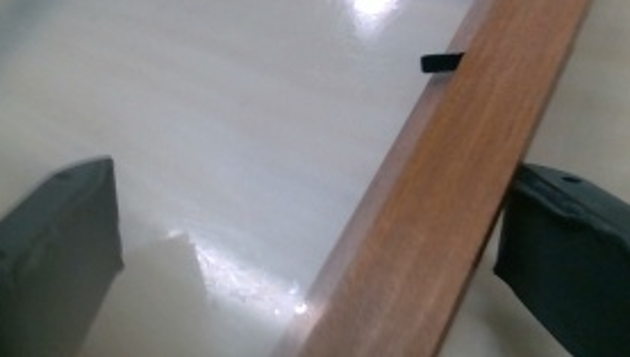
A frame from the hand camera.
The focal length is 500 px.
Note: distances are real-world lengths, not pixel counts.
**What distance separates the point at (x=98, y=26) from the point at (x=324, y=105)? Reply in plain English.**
They're about 0.128 meters apart.

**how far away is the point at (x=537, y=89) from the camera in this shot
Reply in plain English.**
Roughly 0.092 meters.

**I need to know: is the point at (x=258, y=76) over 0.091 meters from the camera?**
Yep.

